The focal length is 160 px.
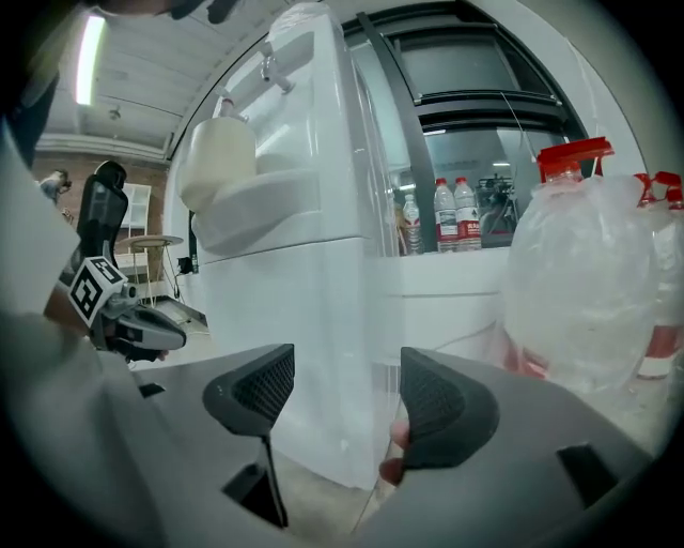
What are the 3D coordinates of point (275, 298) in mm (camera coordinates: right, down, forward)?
(-62, 27, 141)

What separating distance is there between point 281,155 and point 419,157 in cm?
65.5

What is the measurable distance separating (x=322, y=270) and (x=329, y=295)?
20 millimetres

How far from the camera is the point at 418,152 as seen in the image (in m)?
0.564

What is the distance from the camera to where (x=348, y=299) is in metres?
0.113

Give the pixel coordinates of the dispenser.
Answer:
(583, 278)

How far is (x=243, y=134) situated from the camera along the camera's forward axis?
13.6cm

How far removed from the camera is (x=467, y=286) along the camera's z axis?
0.307m

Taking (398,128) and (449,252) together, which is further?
(398,128)

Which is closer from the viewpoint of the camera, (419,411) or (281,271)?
(419,411)

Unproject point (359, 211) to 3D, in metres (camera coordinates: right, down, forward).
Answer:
(0.012, -0.041, 0.110)

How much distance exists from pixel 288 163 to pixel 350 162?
0.094 m

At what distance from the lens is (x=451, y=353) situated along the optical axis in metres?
0.320

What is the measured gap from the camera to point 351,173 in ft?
0.347

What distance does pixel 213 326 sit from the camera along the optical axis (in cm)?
21.9

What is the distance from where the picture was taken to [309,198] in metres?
0.116

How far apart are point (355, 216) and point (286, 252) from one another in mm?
63

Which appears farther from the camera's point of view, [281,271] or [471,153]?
[471,153]
